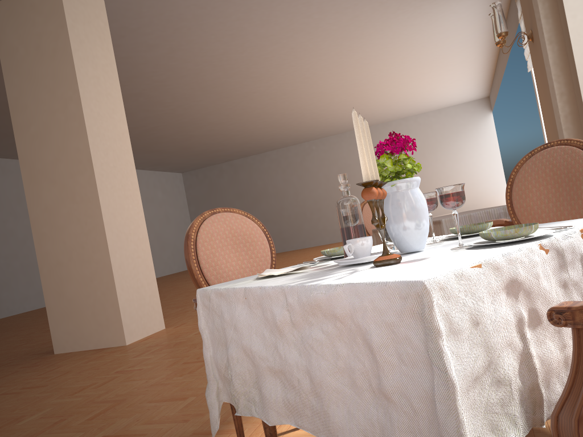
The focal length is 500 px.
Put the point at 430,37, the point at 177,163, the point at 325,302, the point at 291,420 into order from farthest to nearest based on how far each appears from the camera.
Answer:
the point at 177,163 → the point at 430,37 → the point at 291,420 → the point at 325,302

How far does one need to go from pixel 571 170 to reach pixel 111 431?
228cm

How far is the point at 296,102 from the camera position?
42.6ft

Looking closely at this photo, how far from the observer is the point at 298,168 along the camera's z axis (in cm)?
1952

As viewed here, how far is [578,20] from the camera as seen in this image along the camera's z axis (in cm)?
349

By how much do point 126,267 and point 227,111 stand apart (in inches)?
326

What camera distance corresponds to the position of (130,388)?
125 inches

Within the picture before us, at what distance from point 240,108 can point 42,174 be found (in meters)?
8.02

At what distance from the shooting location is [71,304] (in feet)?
16.4

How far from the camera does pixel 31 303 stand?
13.0 metres

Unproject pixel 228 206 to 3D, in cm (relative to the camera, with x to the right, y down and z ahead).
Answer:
(-256, -75, 2058)

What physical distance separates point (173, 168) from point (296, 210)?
16.5 ft

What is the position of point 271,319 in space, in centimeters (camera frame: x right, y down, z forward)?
(-4, 20, 108)

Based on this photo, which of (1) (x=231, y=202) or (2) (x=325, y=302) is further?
(1) (x=231, y=202)

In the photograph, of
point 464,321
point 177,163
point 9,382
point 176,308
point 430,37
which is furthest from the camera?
point 177,163

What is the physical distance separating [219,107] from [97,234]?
7.78m

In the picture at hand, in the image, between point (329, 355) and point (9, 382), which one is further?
point (9, 382)

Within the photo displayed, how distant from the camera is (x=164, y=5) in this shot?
21.8ft

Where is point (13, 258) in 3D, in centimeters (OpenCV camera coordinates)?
(-704, 85, 1281)

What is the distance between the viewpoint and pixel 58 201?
4.99 metres

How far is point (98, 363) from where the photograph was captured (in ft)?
13.7

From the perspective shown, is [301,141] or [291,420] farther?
[301,141]

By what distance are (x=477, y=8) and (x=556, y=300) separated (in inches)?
363
